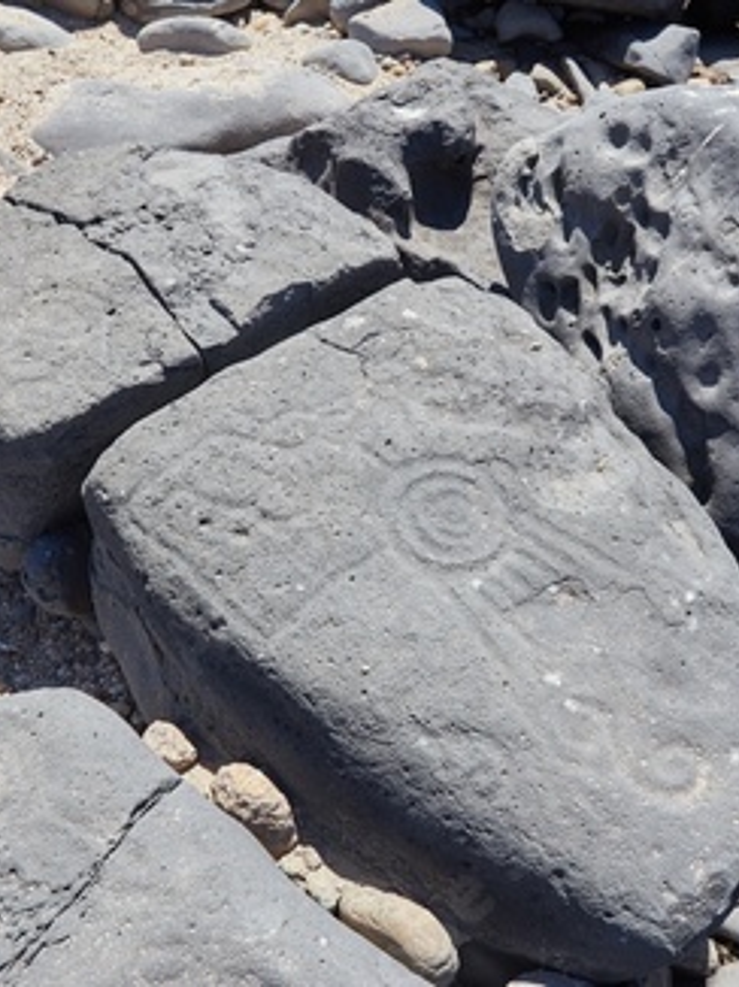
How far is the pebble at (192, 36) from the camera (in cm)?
407.4
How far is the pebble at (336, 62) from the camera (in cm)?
405.1
